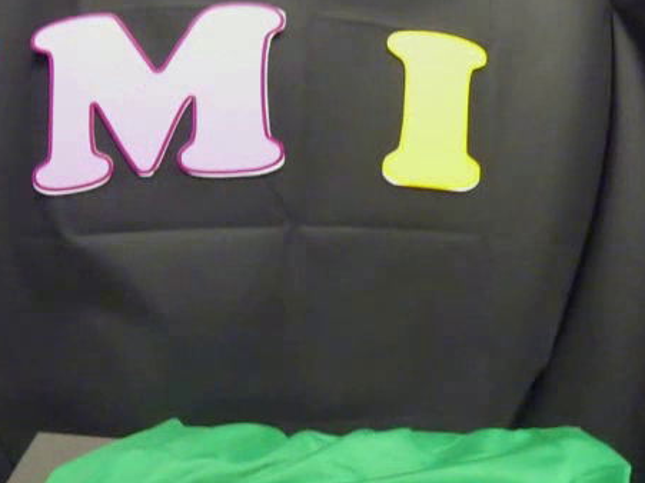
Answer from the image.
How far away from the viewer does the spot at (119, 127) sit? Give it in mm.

~595 millimetres.

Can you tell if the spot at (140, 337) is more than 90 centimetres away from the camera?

No.

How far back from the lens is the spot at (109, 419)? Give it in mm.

~673 millimetres.

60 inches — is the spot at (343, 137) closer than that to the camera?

Yes.

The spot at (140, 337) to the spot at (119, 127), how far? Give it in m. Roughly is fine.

~0.36 metres.

